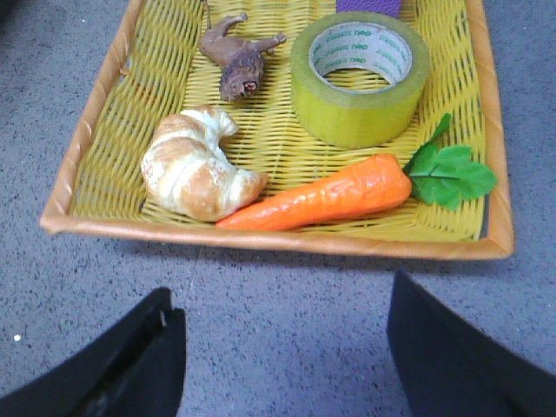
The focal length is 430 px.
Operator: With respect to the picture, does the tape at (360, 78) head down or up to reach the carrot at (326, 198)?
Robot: Down.
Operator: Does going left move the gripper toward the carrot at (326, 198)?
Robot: No.
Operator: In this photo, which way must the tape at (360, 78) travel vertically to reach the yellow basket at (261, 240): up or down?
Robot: Down.
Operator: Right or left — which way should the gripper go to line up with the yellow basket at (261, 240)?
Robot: Left.
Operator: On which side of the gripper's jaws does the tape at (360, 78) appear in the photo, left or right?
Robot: Right.
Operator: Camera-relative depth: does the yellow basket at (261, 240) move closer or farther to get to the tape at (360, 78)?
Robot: Farther.
